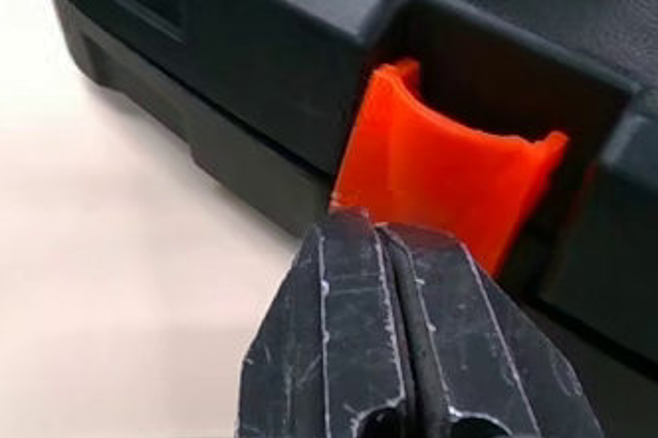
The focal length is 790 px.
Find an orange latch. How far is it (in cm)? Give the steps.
Position in the image: (460, 157)
Endpoints: (353, 126), (538, 203)
Span in the image = √((538 - 353)² + (203 - 126)²) = 200 px
Actual span ≈ 2.8 cm
Distance from the camera = focal length × actual span / span in the image = 790 × 2.8 / 200 = 11.1 cm
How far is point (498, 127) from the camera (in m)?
0.111
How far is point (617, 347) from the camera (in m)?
0.105
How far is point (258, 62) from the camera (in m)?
0.133
